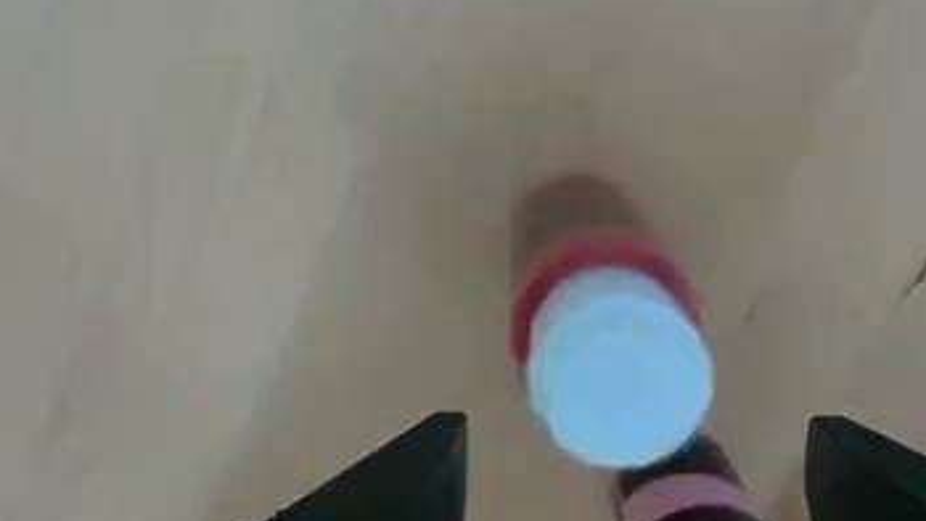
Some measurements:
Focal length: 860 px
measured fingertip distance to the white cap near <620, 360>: 0.020 meters
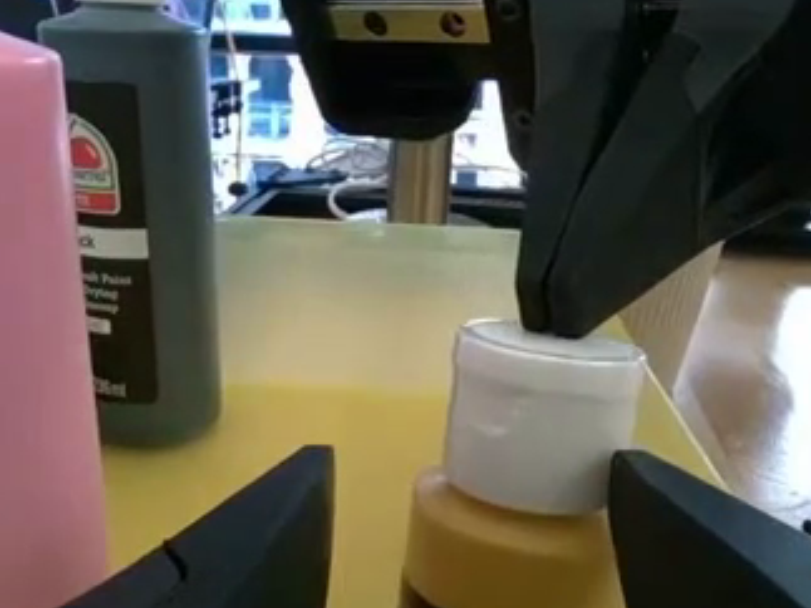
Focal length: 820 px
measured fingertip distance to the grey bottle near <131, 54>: 0.179 meters
